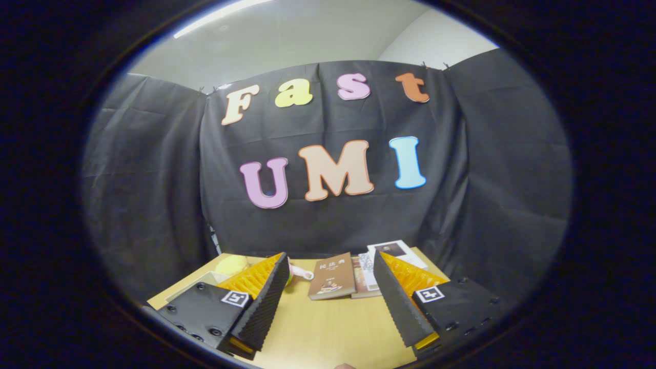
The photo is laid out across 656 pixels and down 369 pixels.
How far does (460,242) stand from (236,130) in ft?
5.435

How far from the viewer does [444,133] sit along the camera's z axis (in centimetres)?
77.1

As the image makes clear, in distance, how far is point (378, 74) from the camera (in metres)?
0.814

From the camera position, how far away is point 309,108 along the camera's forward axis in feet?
2.869

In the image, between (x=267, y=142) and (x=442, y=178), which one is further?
(x=267, y=142)

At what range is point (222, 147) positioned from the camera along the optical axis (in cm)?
92.1

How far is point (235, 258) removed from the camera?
0.638 meters

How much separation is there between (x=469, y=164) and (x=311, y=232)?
3.490 feet

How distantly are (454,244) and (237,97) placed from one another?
73.80 inches

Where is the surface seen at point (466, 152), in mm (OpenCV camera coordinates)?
(815, -264, 752)

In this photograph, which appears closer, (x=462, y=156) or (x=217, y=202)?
(x=462, y=156)

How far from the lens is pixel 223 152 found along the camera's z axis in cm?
92.2

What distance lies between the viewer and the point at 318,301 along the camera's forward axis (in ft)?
1.549

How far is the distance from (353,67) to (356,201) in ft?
3.334

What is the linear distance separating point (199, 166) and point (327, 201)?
92.5 cm

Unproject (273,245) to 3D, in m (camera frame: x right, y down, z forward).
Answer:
(-0.361, 0.387, 0.943)

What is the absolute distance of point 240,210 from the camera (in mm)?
934

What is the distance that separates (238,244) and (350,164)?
0.920 m

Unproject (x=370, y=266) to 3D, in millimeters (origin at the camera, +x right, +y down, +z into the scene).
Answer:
(148, 337, 579)

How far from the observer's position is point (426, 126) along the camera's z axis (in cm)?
80.2
